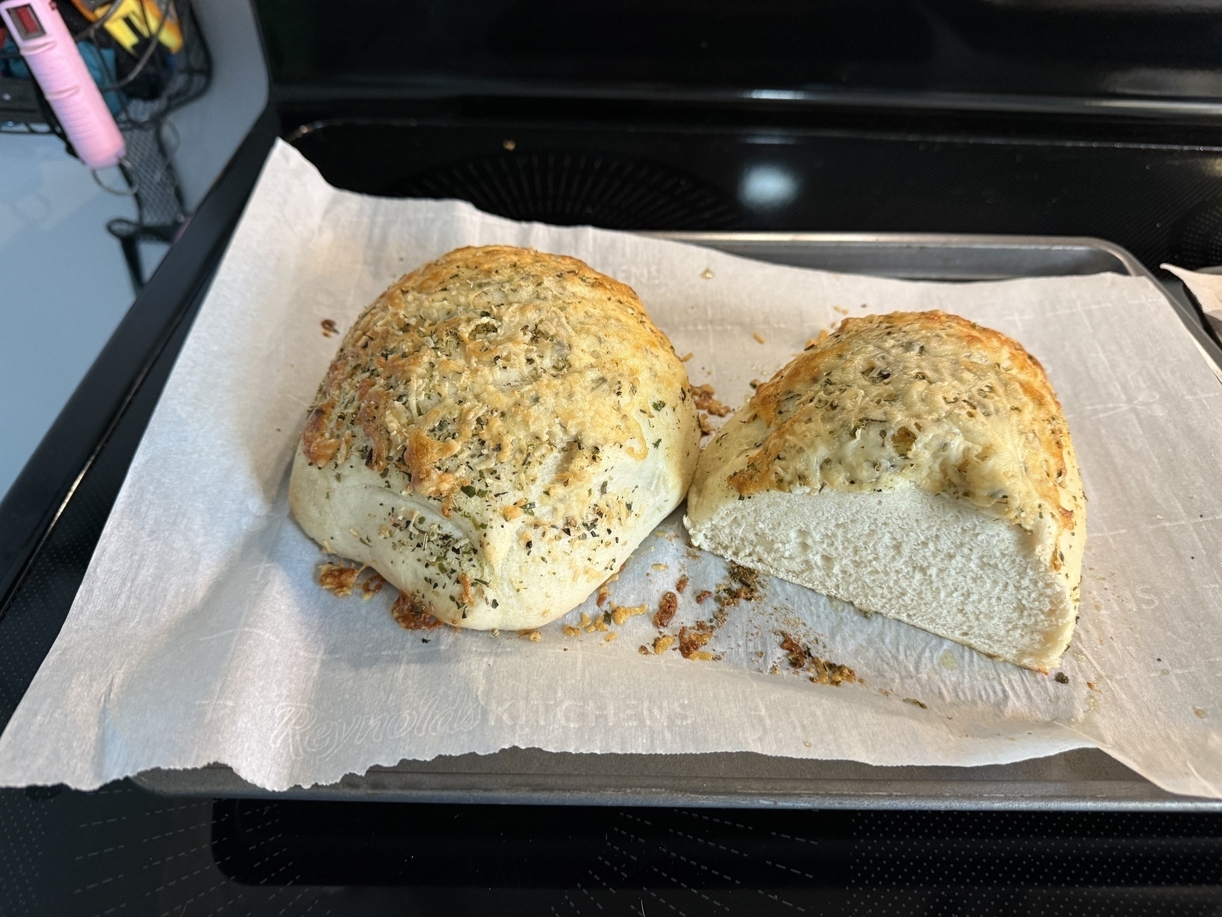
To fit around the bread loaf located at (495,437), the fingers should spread 16.5 centimetres.
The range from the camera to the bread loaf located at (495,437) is 36.2 centimetres.
